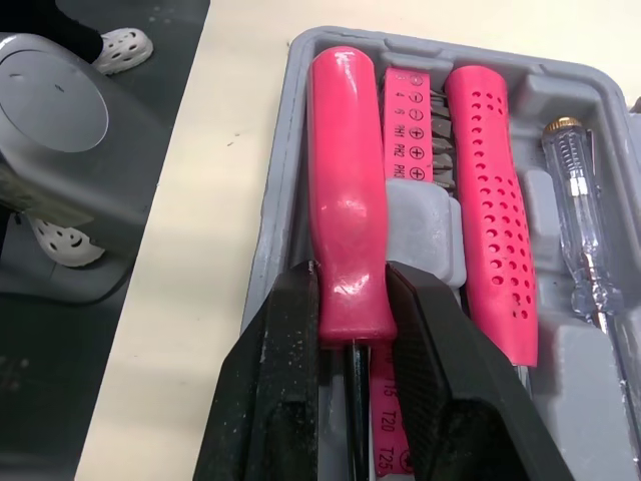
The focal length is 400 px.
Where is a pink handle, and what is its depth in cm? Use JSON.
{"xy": [348, 204], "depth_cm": 9.8}
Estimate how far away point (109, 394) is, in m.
0.112
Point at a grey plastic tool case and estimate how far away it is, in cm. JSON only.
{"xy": [575, 385], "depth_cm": 10.4}
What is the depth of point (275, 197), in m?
0.115
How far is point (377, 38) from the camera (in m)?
0.136
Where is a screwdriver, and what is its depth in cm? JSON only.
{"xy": [597, 301], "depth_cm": 11.8}
